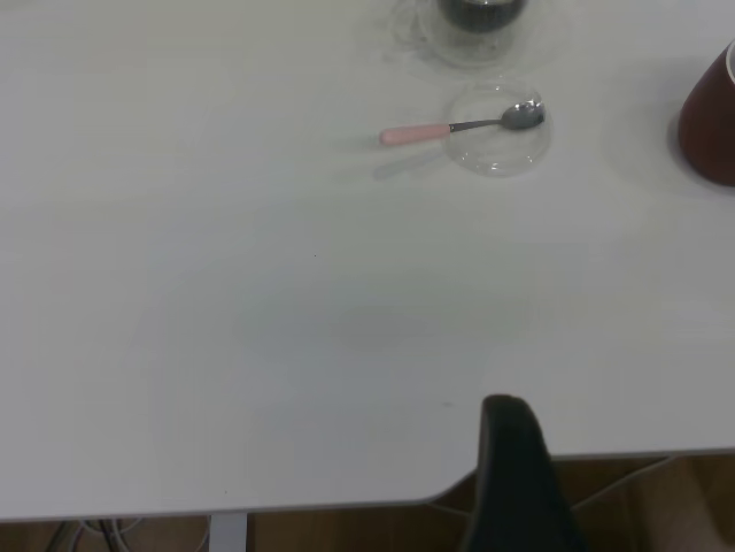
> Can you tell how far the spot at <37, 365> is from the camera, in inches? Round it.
19in
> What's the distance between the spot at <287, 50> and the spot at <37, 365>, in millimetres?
324mm
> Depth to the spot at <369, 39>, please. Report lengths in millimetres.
611mm
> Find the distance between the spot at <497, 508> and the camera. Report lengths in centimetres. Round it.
9cm
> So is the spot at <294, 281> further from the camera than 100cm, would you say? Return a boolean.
false
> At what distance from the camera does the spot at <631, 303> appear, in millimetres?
503mm
